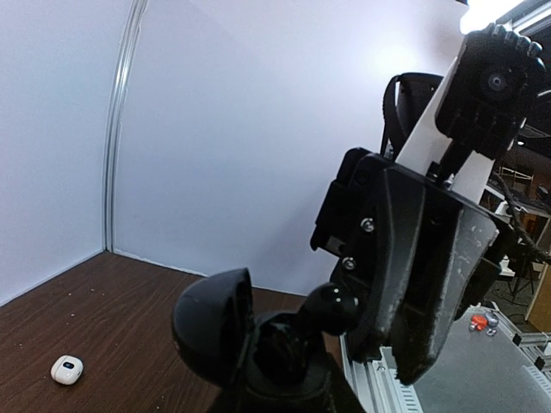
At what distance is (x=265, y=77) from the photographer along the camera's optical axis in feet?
2.33

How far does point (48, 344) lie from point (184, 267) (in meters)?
0.49

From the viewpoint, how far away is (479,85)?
87 mm

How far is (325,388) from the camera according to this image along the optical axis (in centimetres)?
6.6

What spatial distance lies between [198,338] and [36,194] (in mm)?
723

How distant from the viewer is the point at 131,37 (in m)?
0.70

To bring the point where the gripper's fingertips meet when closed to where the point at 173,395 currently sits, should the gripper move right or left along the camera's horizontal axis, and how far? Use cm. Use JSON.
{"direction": "left", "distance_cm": 16.4}

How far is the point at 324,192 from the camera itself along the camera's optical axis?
75.3 cm

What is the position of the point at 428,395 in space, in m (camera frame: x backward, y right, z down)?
(-0.400, 0.256, 0.319)

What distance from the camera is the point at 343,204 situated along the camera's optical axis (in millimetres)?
144

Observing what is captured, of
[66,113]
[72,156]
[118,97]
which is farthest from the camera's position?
[118,97]

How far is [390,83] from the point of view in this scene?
7.52 inches

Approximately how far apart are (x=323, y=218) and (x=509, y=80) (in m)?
0.11

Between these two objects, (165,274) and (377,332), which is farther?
(165,274)

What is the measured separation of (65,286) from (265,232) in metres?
0.54

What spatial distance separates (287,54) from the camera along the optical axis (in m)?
0.69

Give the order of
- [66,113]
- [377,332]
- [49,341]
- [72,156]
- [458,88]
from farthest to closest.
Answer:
[72,156] → [66,113] → [49,341] → [458,88] → [377,332]

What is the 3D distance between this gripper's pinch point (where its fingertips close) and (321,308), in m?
0.03

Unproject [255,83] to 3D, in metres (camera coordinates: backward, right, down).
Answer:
(-0.716, -0.075, -0.349)

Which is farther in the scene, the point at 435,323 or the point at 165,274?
the point at 165,274

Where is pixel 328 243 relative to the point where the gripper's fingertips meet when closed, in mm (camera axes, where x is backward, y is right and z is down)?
(-65, 24, -37)

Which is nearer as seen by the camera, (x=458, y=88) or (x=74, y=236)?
(x=458, y=88)

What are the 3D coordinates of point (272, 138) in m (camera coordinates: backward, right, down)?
(-0.738, -0.028, -0.199)

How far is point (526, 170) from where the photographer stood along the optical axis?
2824 millimetres

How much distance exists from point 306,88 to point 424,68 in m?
0.34

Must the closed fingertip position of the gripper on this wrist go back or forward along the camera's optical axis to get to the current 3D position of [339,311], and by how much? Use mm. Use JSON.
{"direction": "back", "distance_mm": 18}

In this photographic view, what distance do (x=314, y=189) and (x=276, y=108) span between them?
23.5 centimetres
